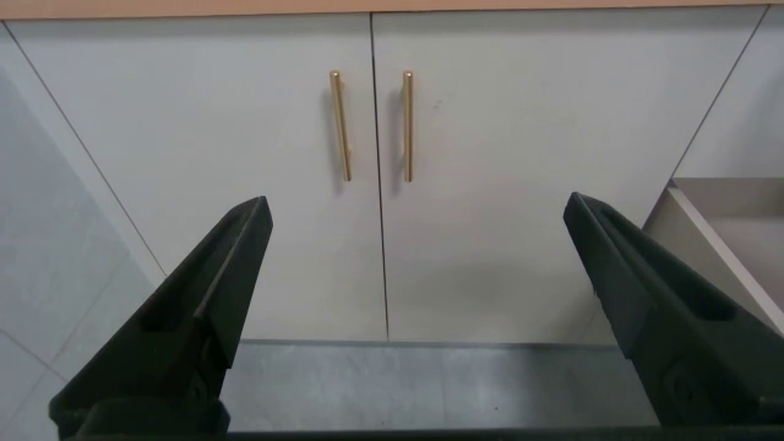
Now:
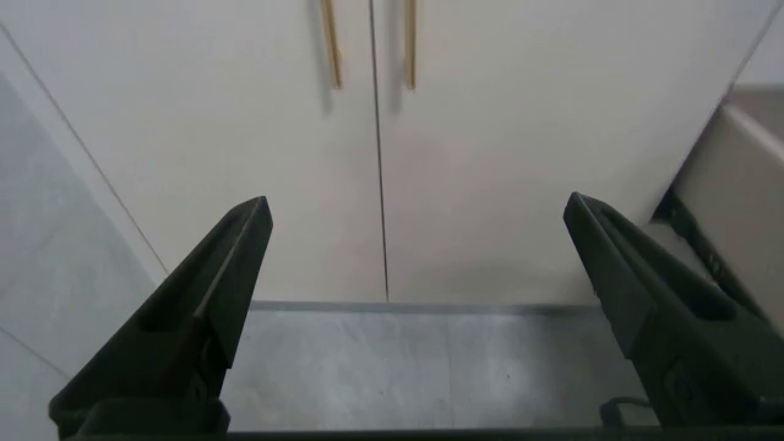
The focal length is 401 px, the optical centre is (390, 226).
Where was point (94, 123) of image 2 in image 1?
[138, 201]
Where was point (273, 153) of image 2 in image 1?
[290, 224]
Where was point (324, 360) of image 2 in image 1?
[329, 392]
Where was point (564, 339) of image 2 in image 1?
[548, 373]
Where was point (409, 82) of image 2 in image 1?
[407, 176]
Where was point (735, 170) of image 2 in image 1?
[684, 246]
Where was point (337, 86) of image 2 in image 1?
[347, 178]
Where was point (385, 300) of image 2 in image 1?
[385, 339]
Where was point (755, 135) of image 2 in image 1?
[698, 220]
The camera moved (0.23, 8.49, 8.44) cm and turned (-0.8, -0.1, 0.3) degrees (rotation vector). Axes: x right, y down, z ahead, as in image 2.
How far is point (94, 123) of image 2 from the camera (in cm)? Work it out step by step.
Same point in image 1: (138, 201)
Lens distortion: small
Without the rotation = (138, 201) rotated by (0.8, 0.1, -0.3) degrees = (139, 197)
Disparity in y = 197 − 123 = 74 px
Pixels from centre = 197 − 226 = -29 px
Depth = (focal length × move down − pixels from centre × move ahead) / disparity = (401 × 8.49 − (-29) × 8.44) / 74 = (3404.49 − (-244.76)) / 74 = 3649.25 / 74 = 49.3 cm
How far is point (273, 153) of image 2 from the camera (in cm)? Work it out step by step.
Same point in image 1: (290, 224)
Lens distortion: small
Without the rotation = (290, 224) rotated by (0.8, 0.1, -0.3) degrees = (291, 219)
Disparity in y = 219 − 153 = 66 px
Pixels from centre = 219 − 226 = -7 px
Depth = (focal length × move down − pixels from centre × move ahead) / disparity = (401 × 8.49 − (-7) × 8.44) / 66 = (3404.49 − (-59.08)) / 66 = 3463.57 / 66 = 52.5 cm
